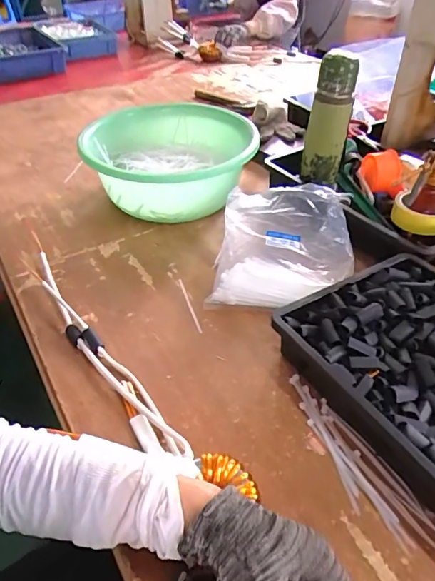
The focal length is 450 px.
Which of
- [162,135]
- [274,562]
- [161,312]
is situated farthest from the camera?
[162,135]

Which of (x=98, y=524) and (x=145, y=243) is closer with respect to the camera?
(x=98, y=524)

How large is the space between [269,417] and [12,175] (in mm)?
773

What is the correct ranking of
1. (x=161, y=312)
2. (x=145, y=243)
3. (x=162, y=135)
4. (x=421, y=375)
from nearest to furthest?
(x=421, y=375) → (x=161, y=312) → (x=145, y=243) → (x=162, y=135)

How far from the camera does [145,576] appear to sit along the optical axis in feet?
1.216

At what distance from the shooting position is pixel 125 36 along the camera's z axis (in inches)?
72.15

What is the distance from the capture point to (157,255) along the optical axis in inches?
28.55

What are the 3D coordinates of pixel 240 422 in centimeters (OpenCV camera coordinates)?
(2.6, 14.6, 49.6)

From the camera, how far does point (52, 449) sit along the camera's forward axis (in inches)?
15.07

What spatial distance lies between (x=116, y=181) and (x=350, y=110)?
398 millimetres

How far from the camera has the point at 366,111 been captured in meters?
1.040

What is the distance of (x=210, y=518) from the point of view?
31.0cm

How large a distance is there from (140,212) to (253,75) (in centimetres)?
90.5

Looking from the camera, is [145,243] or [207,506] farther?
[145,243]

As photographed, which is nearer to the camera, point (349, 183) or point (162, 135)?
point (349, 183)

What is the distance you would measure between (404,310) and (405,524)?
23.6 cm

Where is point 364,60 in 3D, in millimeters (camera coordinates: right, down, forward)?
(352, -550, 1067)

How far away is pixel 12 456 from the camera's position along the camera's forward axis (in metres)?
0.373

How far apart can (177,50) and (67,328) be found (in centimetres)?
133.6

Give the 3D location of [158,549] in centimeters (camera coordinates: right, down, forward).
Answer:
(-4.5, 19.6, 33.8)

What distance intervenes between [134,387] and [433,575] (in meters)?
0.338

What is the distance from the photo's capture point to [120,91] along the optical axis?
4.190ft

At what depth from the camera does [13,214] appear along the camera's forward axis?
811mm
